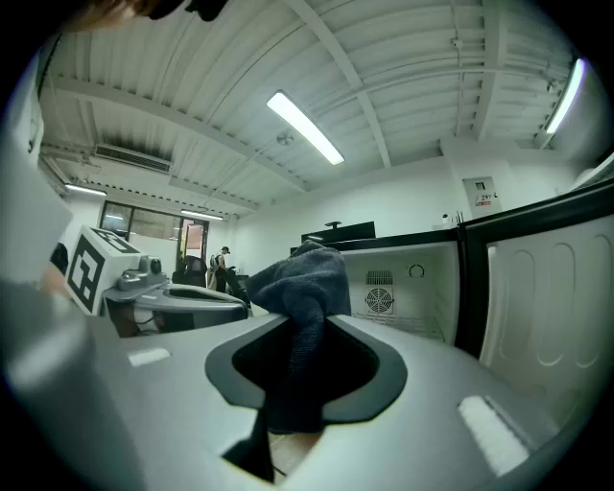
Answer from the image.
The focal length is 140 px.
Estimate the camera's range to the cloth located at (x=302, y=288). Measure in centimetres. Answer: Roughly 10 cm.
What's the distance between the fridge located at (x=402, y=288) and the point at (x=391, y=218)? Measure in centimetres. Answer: Roughly 195 cm.
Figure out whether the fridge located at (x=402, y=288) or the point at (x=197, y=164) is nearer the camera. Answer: The fridge located at (x=402, y=288).
